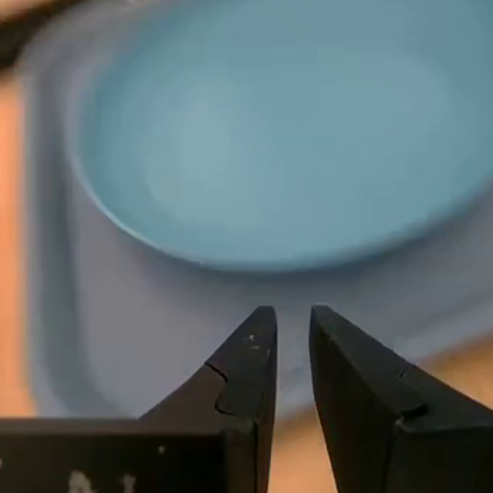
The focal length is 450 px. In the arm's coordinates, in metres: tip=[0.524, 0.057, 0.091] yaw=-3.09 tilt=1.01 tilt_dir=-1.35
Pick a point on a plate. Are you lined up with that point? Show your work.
Plate: pixel (305, 127)
Where the gripper would land if lowered straight down: (335, 432)
Error right in the picture ~ 0.003 m
Error up in the picture ~ 0.168 m
Picture right, in the arm's axes = (cos(yaw), sin(yaw)) = (cos(-3.09), sin(-3.09)) = (-0.999, -0.052)
Picture up, in the arm's axes = (-sin(yaw), cos(yaw)) = (0.052, -0.999)
Move = error right * picture right + error up * picture up = 0.003 * (-0.999, -0.052) + 0.168 * (0.052, -0.999) = (0.006, -0.168) m
Goal = tip + move = (0.524, 0.057) + (0.006, -0.168) = (0.530, -0.111) m
Length of the move = sqrt(0.006**2 + (-0.168)**2) = 0.168 m
Lined up (within 0.02 m)? 0.168 >= 0.02, so no
